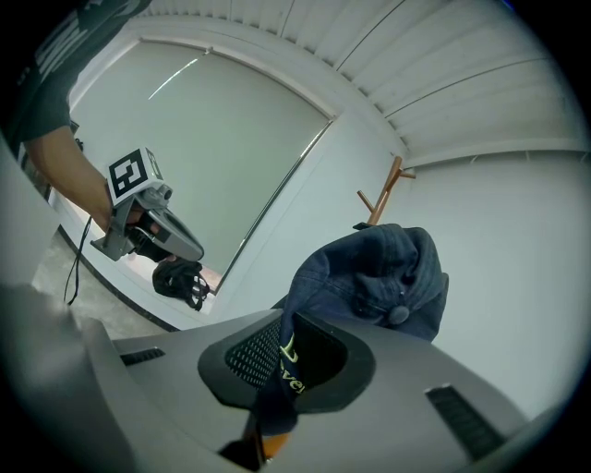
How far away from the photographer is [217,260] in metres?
1.10

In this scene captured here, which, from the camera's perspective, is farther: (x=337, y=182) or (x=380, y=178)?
(x=380, y=178)

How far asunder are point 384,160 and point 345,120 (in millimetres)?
585

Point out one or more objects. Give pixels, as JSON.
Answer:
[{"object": "crown", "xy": [382, 276]}, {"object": "brim", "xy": [283, 365]}]

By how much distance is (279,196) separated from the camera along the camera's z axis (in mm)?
959

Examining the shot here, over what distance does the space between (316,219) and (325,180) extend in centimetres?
31.8

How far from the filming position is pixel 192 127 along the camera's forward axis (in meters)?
0.82

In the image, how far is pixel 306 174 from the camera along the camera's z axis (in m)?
0.98

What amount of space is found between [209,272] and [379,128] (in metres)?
2.17

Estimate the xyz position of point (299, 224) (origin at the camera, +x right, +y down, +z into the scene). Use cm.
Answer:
(2.8, -9.3, 101.9)

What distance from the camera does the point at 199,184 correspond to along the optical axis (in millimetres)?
947

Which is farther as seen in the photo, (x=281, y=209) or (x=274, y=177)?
(x=274, y=177)

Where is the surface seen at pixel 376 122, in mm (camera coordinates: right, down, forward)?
(824, -1171, 1068)

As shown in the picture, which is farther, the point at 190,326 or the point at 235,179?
the point at 235,179

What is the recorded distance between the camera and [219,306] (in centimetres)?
92.2

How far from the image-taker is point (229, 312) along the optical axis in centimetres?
95.2

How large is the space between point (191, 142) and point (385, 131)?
72.93 inches

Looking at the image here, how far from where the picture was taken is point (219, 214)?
1040mm
